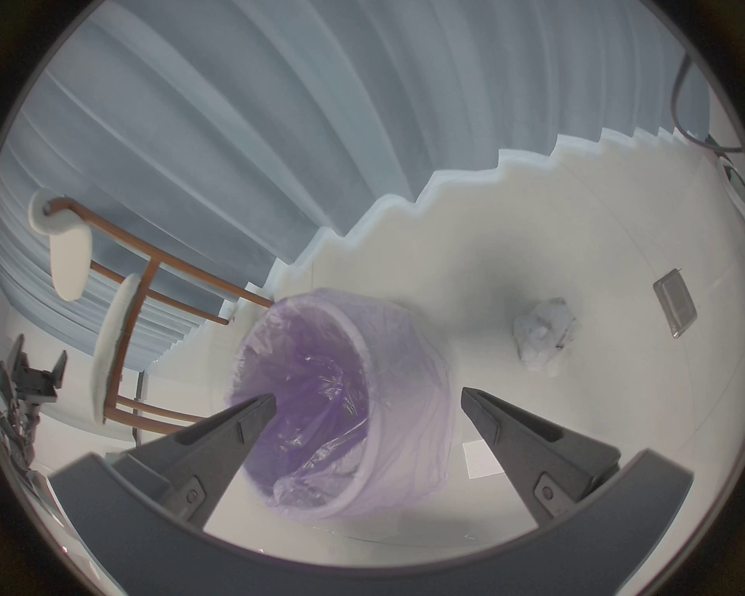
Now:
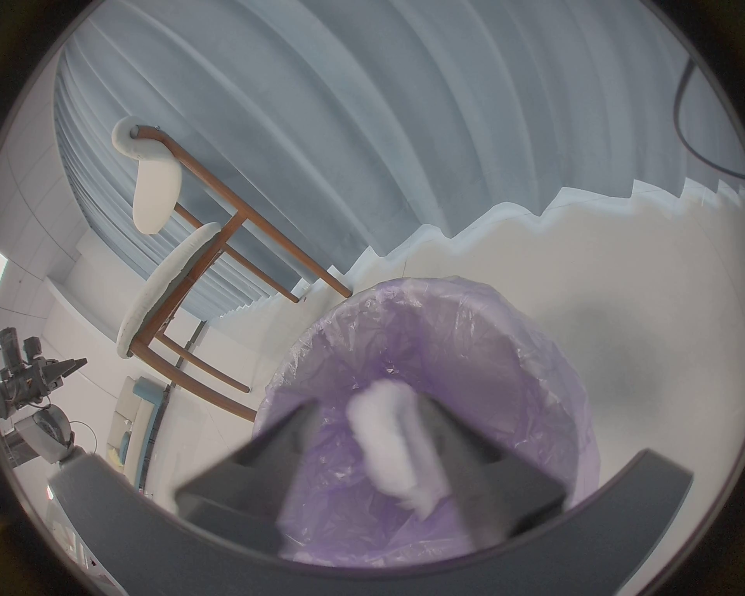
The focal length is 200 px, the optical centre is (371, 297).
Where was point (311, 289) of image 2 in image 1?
[236, 307]
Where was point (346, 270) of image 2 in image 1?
[263, 283]
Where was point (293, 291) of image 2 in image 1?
[221, 314]
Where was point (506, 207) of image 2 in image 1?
[387, 198]
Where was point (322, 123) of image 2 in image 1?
[210, 159]
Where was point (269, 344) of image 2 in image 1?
[214, 372]
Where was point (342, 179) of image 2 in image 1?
[238, 206]
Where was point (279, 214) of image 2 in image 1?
[188, 248]
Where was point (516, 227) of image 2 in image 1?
[397, 214]
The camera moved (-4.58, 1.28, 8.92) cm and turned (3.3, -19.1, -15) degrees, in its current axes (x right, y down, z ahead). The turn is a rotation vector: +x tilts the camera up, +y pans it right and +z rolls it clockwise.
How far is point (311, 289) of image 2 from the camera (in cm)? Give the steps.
Match in image 1: (236, 307)
Lens distortion: too large to triangulate
Depth by eye: about 84.0 cm
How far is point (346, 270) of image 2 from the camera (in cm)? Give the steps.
Match in image 1: (263, 283)
Lens distortion: too large to triangulate
Depth by eye: about 66.9 cm
